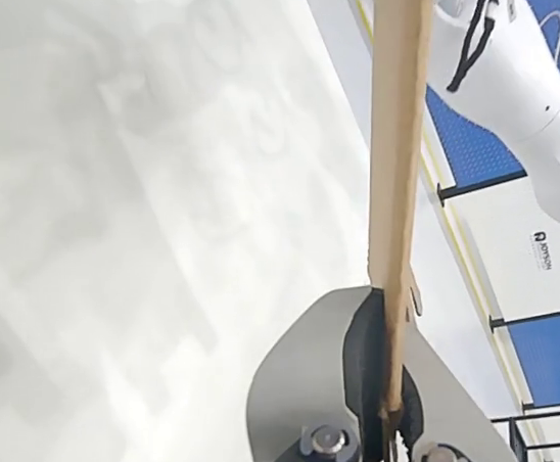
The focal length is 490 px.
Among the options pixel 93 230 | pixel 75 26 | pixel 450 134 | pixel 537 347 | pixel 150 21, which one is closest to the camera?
pixel 93 230

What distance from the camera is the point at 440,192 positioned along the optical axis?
354.1 cm

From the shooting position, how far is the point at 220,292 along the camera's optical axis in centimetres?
35.6

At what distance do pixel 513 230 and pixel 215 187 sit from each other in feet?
11.658

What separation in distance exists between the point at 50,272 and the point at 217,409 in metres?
0.130

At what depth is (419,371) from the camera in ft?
0.352

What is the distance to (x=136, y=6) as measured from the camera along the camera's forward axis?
0.363 metres

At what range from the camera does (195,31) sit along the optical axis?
41.6 centimetres

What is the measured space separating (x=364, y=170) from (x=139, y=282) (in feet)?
1.483

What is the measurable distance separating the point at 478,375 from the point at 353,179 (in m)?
3.147

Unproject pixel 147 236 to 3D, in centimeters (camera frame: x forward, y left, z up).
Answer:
(31.3, 7.6, -0.5)

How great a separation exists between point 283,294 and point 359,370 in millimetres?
319

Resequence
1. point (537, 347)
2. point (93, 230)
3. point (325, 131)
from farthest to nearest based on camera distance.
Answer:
1. point (537, 347)
2. point (325, 131)
3. point (93, 230)

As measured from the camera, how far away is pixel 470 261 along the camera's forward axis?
371.4 cm

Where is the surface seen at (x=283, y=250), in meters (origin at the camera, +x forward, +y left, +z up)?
(0.445, -0.003, -0.017)

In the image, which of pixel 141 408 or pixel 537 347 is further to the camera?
pixel 537 347

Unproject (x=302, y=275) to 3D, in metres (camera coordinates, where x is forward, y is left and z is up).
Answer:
(0.466, -0.021, -0.041)

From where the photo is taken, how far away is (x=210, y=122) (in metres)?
0.401

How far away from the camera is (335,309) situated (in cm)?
12.3

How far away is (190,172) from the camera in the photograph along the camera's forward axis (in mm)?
365

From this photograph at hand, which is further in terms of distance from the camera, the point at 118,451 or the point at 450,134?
the point at 450,134

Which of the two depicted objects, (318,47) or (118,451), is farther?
(318,47)

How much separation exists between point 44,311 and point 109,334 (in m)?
0.035
